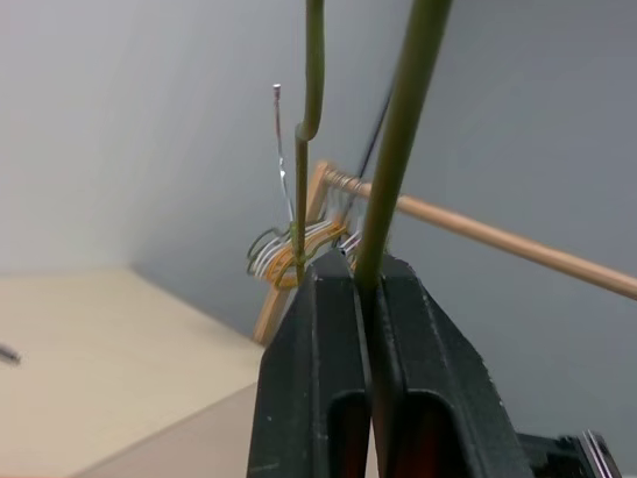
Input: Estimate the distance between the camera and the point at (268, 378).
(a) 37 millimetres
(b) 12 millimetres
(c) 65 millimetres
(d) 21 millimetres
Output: c
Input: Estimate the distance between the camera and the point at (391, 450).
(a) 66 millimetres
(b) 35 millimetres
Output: a
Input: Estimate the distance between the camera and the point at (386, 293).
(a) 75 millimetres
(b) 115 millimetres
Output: a
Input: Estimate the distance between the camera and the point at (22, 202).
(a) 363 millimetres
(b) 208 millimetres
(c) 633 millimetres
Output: c
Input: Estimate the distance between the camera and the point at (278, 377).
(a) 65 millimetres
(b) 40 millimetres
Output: a
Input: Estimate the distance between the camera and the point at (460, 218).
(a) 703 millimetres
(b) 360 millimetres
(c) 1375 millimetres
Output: a
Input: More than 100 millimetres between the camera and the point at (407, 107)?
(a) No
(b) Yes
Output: a
